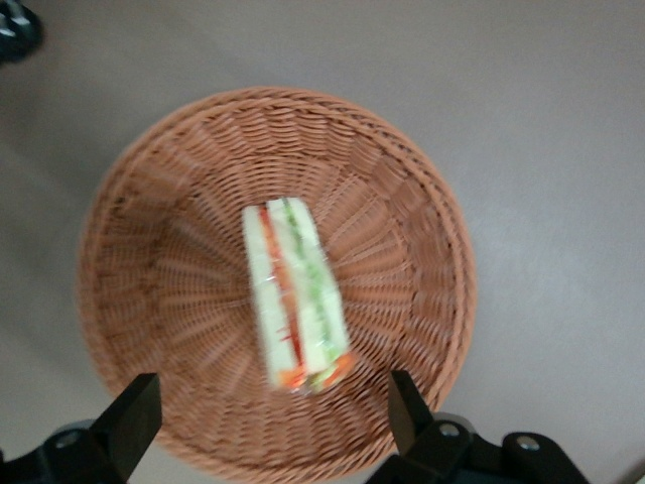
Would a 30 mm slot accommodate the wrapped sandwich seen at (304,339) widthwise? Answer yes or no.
No.
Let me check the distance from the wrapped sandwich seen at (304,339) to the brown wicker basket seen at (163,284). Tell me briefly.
It's about 169 mm.
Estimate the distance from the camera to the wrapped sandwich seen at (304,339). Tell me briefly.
Depth: 211 mm.
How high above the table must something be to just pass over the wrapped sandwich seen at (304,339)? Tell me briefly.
It reaches 131 mm.
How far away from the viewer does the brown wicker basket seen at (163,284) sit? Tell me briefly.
325 mm, roughly.
